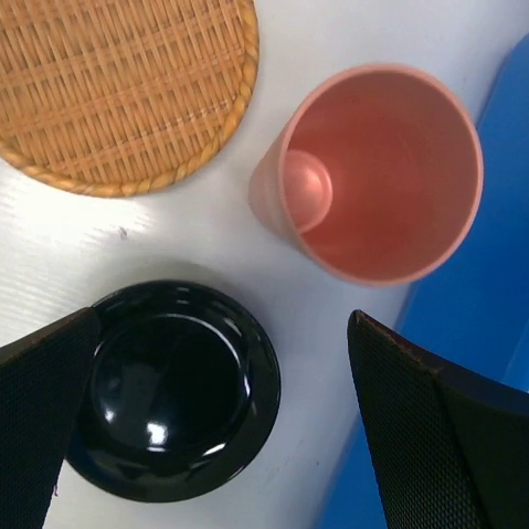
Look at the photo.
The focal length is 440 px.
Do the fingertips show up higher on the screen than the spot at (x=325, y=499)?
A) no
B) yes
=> B
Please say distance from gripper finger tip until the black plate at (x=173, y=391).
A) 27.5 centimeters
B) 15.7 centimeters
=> B
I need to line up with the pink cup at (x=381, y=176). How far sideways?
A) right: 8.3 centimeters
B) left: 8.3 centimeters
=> A
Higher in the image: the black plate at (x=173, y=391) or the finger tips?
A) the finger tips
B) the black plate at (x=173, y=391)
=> A
